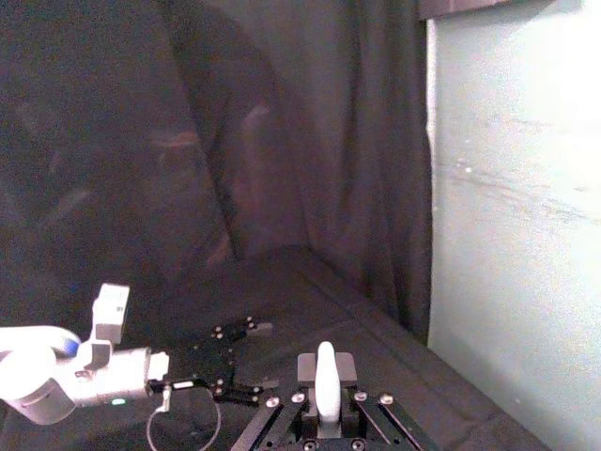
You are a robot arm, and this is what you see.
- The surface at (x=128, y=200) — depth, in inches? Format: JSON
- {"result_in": 30.3}
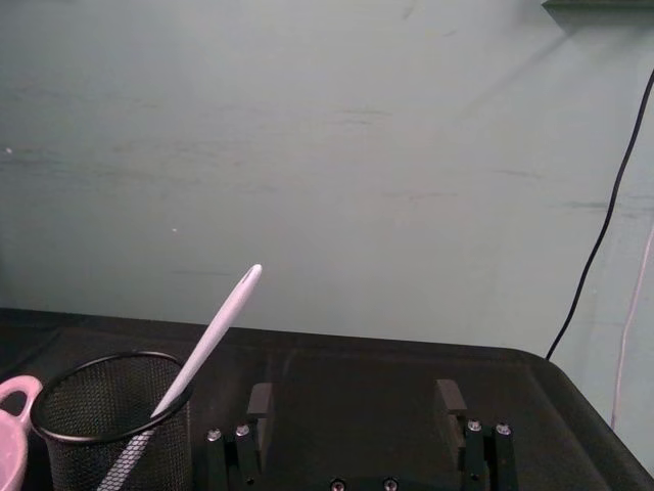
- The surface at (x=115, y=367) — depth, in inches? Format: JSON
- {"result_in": 11.1}
